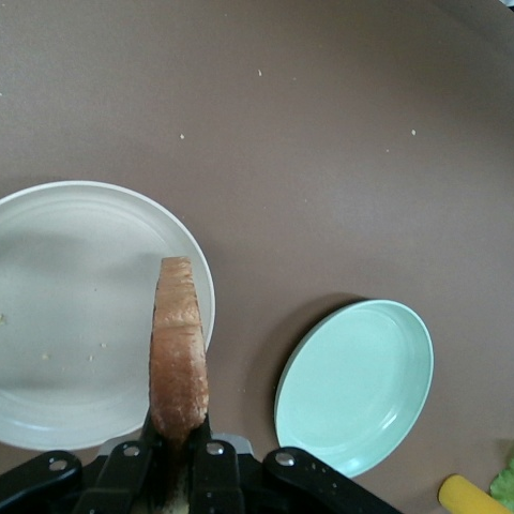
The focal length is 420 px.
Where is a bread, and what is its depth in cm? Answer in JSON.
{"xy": [179, 393], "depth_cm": 12.4}
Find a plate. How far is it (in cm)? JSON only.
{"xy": [34, 311], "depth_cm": 30.0}
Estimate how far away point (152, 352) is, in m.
0.13
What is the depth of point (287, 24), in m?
0.33
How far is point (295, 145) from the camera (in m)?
0.36
